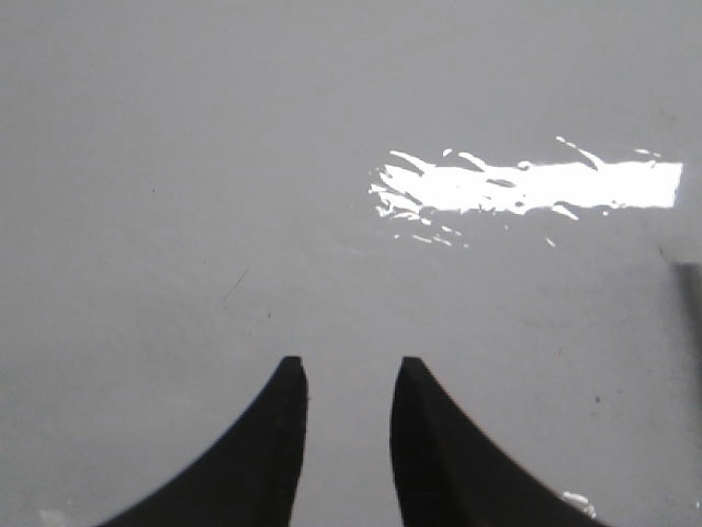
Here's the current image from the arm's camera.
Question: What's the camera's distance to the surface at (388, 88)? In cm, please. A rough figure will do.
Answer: roughly 26 cm

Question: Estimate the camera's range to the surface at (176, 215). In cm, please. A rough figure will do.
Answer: roughly 24 cm

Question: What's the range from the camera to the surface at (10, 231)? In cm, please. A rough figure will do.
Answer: roughly 24 cm

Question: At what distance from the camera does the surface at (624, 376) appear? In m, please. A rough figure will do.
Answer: roughly 0.22 m

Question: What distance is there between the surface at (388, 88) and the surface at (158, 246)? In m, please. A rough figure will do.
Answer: roughly 0.13 m

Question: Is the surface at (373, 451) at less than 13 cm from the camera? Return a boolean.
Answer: false

